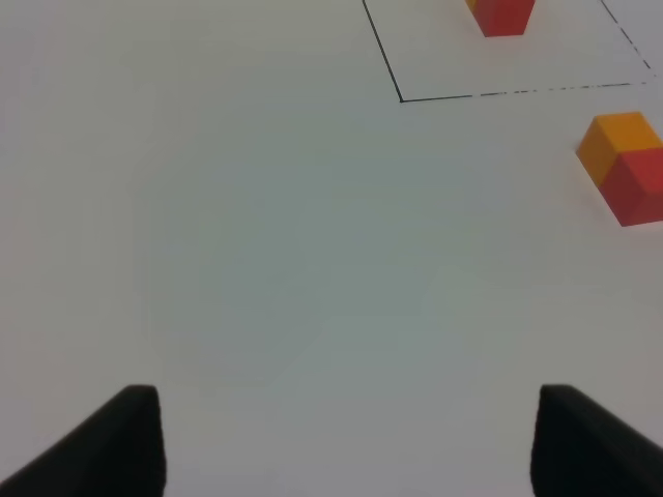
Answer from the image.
Prompt: Distance of the point at <249, 238> from the lens? Use a full sentence.
Response: The camera sees the point at <249, 238> at a depth of 41.4 centimetres.

Prompt: Guess how far the point at <71, 385> is from the lens. Use a full sentence.
Response: From where the picture was taken, the point at <71, 385> is about 34.3 centimetres away.

Prompt: Report the depth value at the point at <556, 343>. Use a full sentence.
Response: Seen from the camera, the point at <556, 343> lies at a depth of 37.8 centimetres.

Prompt: dist the point at <64, 339> to the point at <556, 343>? Reply in plain English.
Response: Straight-line distance, the point at <64, 339> to the point at <556, 343>: 28.7 centimetres.

Prompt: Quick one: how much further out is the point at <626, 232> than the point at <45, 323>? Use a full sentence.
Response: From the viewpoint, the point at <626, 232> is farther than the point at <45, 323> by approximately 7.2 centimetres.

Prompt: Guess how far the point at <13, 288> is from the lens. Use a full sentence.
Response: The depth of the point at <13, 288> is 37.9 centimetres.

